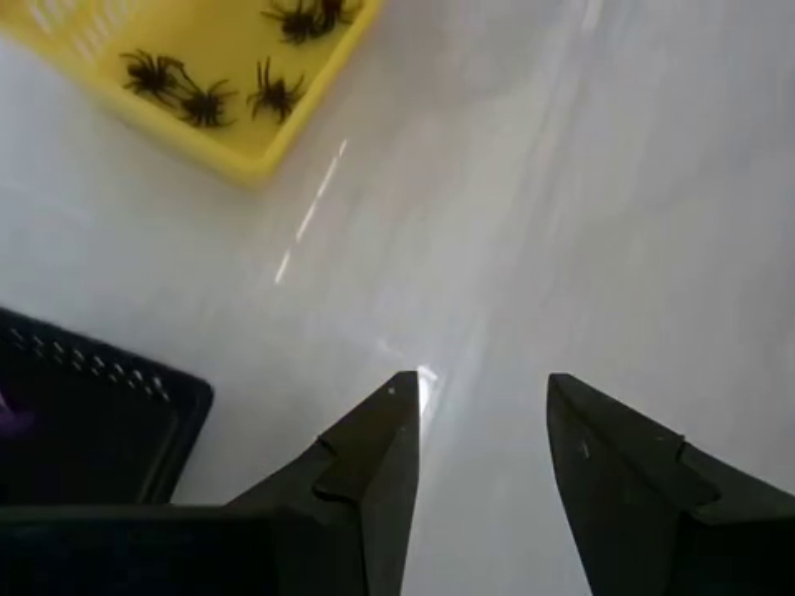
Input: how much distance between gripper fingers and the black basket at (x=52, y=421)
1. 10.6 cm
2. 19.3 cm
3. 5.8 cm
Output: 2
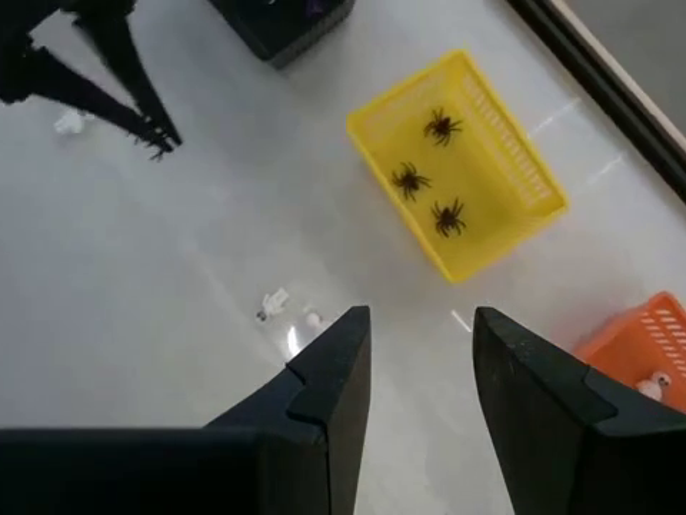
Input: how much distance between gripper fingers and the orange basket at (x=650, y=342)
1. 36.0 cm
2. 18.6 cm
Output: 1
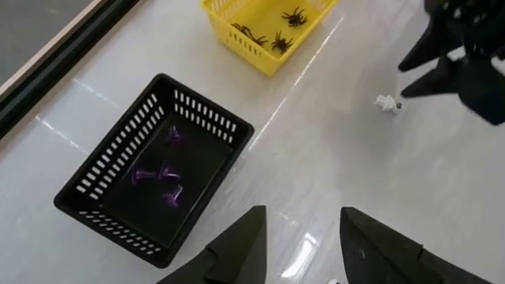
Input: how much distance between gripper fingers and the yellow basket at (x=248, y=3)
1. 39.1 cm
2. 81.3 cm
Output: 1
